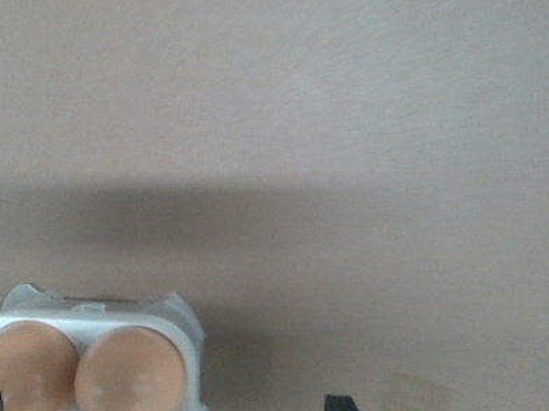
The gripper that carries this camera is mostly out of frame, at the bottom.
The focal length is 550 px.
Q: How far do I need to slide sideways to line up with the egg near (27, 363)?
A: 59 mm left.
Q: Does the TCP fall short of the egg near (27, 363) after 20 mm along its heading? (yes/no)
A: Yes.
